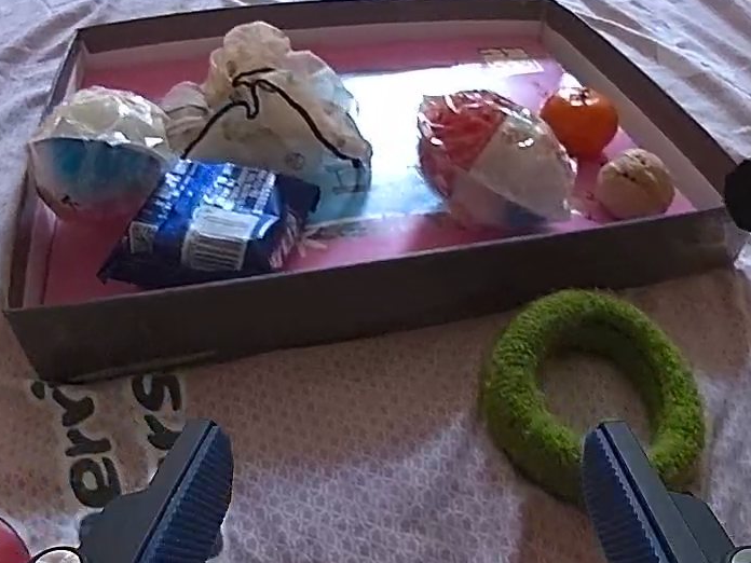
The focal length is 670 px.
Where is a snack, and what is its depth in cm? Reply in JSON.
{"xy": [499, 168], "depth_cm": 24.5}
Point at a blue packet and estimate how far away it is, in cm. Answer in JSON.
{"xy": [210, 222], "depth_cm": 22.7}
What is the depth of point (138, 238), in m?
0.220
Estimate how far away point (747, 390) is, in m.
0.229
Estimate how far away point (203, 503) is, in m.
0.100
